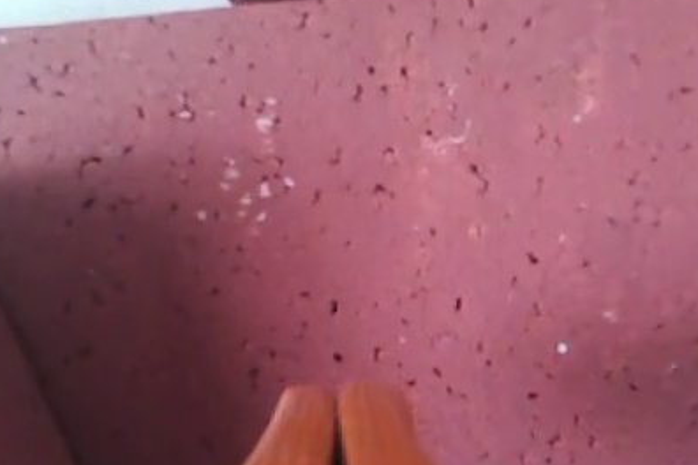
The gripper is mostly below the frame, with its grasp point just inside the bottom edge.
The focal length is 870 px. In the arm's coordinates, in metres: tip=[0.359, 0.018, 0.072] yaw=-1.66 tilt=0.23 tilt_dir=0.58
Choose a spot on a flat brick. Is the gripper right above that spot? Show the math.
Flat brick: pixel (524, 222)
Where the gripper would land: (372, 346)
Offset right in the image ≈ 0.027 m
Offset up in the image ≈ 0.025 m
Image right, in the arm's axes = (cos(yaw), sin(yaw)) = (cos(-1.66), sin(-1.66)) = (-0.089, -0.996)
Image up, in the arm's axes = (-sin(yaw), cos(yaw)) = (0.996, -0.089)
Move = offset right * image right + offset up * image up = 0.027 * (-0.089, -0.996) + 0.025 * (0.996, -0.089) = (0.022, -0.029) m
Target = tip + move = (0.359, 0.018) + (0.022, -0.029) = (0.381, -0.011) m
Distance to move = sqrt(0.022^2 + (-0.029)^2) = 0.036 m
Lined up (within 0.02 m)? 0.036 >= 0.02, so no
